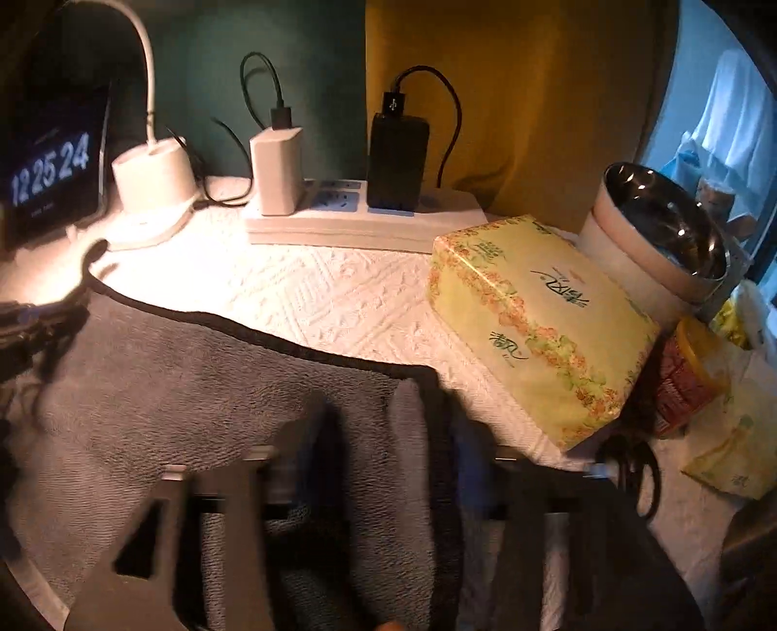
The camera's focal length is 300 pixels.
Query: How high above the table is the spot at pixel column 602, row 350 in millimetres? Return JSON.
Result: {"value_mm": 51}
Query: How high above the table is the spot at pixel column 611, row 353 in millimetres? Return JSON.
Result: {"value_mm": 51}
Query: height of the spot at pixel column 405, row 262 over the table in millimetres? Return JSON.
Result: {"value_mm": 0}
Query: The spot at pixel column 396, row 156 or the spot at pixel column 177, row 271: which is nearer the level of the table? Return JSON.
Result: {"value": "spot at pixel column 177, row 271"}
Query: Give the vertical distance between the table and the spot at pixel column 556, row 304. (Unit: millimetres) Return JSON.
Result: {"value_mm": 51}
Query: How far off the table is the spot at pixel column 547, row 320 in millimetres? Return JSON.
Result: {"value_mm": 50}
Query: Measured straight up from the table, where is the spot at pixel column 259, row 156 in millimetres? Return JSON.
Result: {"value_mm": 69}
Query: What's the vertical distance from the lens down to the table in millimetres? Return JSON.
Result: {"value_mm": 127}
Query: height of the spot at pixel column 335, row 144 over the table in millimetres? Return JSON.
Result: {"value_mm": 53}
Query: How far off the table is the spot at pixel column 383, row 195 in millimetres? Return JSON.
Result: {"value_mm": 37}
